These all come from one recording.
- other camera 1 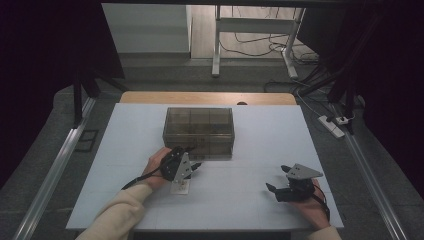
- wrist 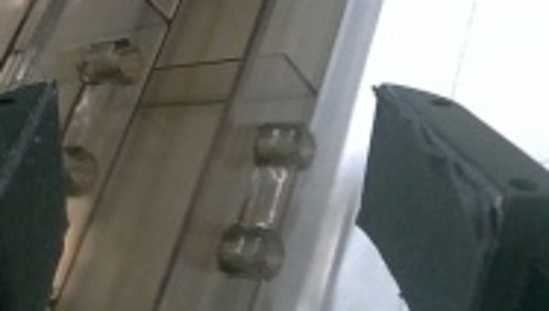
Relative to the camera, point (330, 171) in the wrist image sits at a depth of 6 inches.
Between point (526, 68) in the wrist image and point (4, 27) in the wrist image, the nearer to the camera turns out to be point (4, 27) in the wrist image.
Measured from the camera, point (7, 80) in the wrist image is 4 inches away.
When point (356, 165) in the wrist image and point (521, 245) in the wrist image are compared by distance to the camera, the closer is point (521, 245) in the wrist image.
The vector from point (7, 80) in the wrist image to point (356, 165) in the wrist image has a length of 3 inches.
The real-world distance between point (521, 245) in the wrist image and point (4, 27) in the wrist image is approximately 4 inches.
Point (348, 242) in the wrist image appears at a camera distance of 6 inches.
